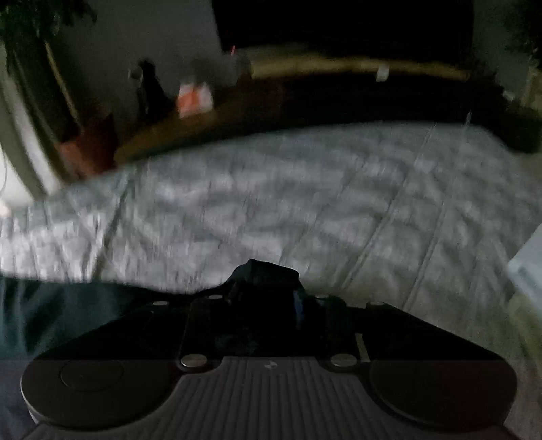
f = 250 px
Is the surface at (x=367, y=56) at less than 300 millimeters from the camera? no
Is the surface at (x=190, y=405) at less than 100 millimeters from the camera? yes
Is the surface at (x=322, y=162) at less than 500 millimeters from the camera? yes
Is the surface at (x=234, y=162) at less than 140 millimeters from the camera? no
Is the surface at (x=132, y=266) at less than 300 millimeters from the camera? yes
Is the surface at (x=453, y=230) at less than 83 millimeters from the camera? no
